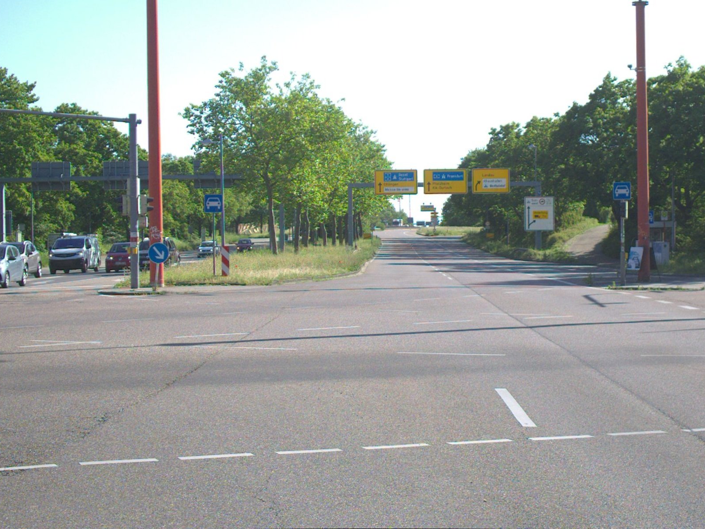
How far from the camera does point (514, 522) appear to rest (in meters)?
8.38

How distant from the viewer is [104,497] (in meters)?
9.28

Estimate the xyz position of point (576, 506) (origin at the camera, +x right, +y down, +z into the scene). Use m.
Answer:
(1.33, 1.43, 8.97)

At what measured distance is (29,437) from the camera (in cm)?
1202

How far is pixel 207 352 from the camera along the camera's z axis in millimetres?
20415

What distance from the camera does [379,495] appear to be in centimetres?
934

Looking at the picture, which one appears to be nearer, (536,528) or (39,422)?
(536,528)

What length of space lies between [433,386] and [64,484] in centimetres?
669

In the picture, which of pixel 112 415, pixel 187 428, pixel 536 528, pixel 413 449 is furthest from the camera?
pixel 112 415

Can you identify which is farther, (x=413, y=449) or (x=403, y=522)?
(x=413, y=449)

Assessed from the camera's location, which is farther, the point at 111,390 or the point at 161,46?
the point at 161,46

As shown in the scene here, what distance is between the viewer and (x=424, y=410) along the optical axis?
540 inches

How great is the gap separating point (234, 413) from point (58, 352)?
23.8 feet

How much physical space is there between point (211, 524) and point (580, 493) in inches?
95.7

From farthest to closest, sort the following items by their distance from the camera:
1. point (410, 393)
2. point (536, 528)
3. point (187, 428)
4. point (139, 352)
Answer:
point (139, 352), point (410, 393), point (187, 428), point (536, 528)

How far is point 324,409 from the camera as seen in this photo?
13801mm

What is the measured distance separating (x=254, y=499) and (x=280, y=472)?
1027 mm

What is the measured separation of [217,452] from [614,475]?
2.93 metres

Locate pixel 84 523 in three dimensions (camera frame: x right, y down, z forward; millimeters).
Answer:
(-1496, 1436, 8453)

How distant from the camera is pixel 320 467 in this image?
34.5ft

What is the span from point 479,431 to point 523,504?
339 cm

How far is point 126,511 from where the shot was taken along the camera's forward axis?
8876mm

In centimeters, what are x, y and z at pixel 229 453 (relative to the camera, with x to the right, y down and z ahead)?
(-91, 138, 1114)
